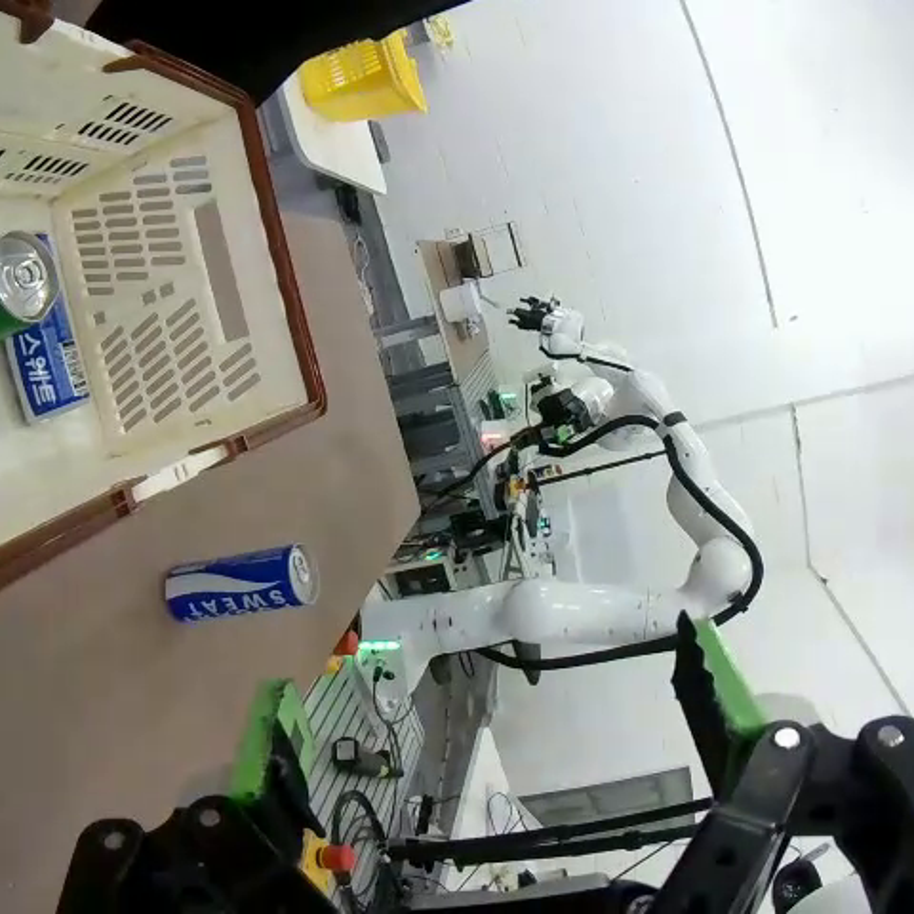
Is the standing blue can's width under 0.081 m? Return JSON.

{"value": true}

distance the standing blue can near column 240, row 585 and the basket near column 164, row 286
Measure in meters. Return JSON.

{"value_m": 0.248}

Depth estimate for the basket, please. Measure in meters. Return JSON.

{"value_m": 0.494}

